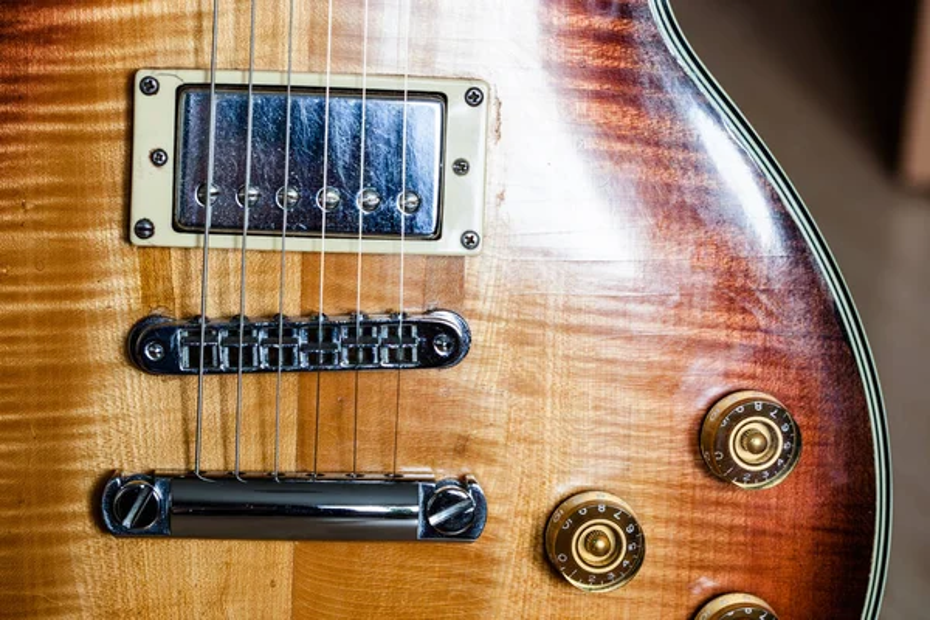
Q1. How far would I have to move to get from the gold control knob at column 595, row 541 to the cream pickup bezel at column 166, row 135 in a straight line? Tell me briefly.
A1. The distance is about 15.1 cm.

Q2. check: width of the gold control knob at column 595, row 541 < 5.8 cm? Answer yes or no.
A2. yes

Q3. Quick one: depth of the cream pickup bezel at column 166, row 135? Tell me briefly.
A3. Close to 38.1 cm.

Q4. Need the cream pickup bezel at column 166, row 135's length. Tell me briefly.
A4. It's 9.0 cm long.

Q5. What's the depth of the gold control knob at column 595, row 541 in this frame? Tell me briefly.
A5. Somewhere near 38.8 cm.

